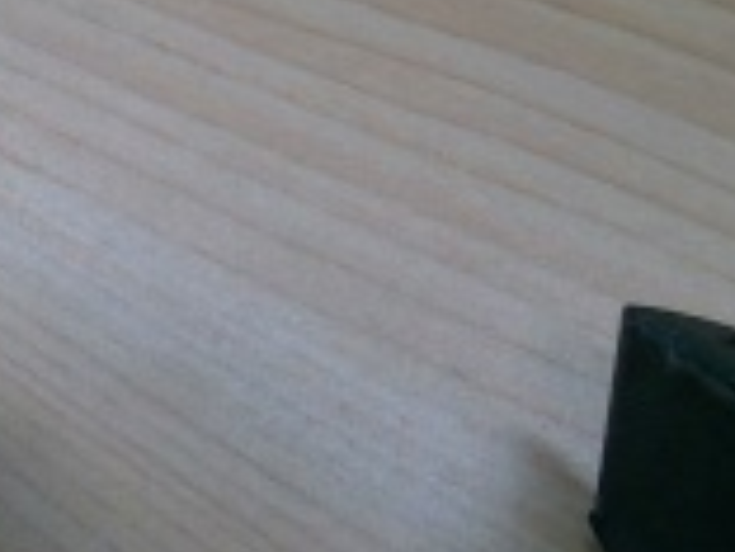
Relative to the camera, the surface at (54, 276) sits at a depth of 0.115 metres.
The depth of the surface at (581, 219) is 0.131 metres.
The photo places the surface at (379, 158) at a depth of 0.131 metres.
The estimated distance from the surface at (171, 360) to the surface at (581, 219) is 0.053 metres.
